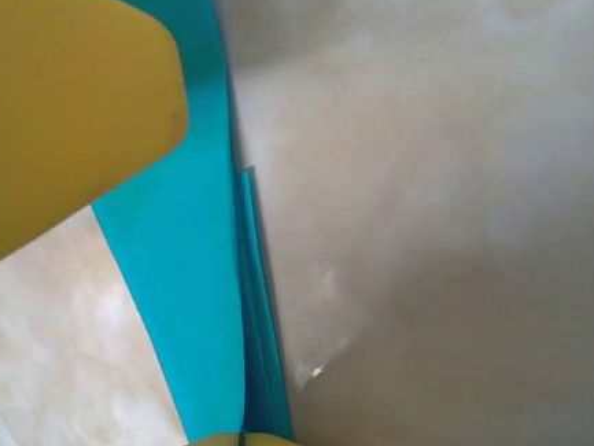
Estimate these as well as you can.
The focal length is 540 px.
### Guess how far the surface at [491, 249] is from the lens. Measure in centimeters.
approximately 7.3 centimeters

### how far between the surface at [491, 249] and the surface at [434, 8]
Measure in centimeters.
approximately 3.2 centimeters

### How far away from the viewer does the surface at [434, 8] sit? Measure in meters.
approximately 0.074 meters

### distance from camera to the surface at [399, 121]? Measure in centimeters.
approximately 7.8 centimeters

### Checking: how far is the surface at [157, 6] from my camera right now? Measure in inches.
approximately 3.9 inches

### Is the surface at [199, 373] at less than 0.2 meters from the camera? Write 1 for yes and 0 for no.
1

